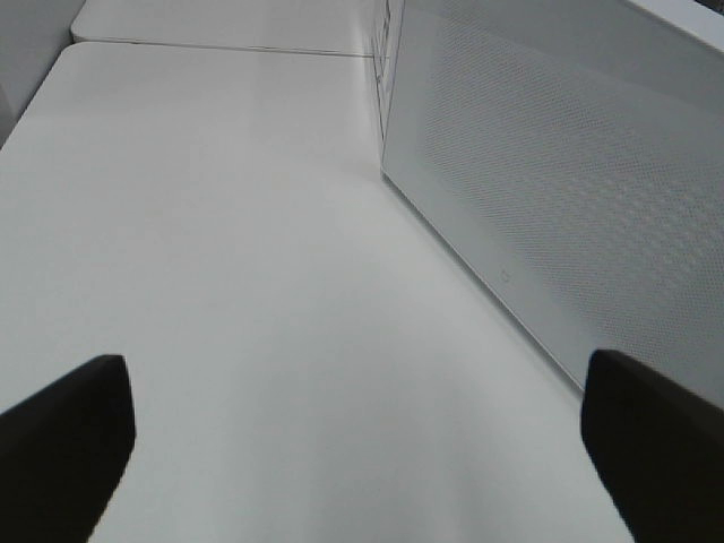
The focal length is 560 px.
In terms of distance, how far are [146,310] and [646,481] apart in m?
0.370

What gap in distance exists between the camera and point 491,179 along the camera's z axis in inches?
15.41

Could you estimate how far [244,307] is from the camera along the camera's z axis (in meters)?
0.416

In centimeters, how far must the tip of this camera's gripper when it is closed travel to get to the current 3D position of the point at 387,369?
27.2

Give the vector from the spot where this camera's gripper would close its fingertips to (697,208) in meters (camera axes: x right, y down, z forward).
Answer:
(0.160, -0.050, 0.146)

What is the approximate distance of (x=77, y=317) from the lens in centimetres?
40.0

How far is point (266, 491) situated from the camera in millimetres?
326

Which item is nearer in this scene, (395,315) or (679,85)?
(679,85)

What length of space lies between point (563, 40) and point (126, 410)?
11.14 inches

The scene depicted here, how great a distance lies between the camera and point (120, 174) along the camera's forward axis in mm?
510

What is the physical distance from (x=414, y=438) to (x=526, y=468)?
0.070 metres

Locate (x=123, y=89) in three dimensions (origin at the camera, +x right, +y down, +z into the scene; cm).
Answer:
(-25.3, -16.8, 60.3)

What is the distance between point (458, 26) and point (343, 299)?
20.9 centimetres

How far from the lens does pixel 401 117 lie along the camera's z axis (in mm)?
468

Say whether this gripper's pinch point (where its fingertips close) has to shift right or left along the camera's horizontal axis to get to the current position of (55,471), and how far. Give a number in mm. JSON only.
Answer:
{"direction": "left", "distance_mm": 49}

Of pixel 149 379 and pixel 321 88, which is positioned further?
pixel 321 88

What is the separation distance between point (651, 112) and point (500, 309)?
0.198 metres

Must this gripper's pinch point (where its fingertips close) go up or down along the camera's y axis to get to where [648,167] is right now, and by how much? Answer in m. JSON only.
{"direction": "up", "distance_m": 0.071}

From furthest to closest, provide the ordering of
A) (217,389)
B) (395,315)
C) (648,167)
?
(395,315), (217,389), (648,167)

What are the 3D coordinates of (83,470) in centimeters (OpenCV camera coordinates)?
(-4.9, 4.0, 10.0)

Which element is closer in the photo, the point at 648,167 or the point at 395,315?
the point at 648,167

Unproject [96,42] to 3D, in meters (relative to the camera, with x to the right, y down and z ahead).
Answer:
(-0.311, -0.242, 0.666)

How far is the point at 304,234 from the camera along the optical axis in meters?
0.472

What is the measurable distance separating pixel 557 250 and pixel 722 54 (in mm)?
151

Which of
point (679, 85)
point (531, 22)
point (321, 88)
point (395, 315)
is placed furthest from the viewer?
point (321, 88)

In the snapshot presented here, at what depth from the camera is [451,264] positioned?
0.459m

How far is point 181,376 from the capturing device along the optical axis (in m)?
0.373
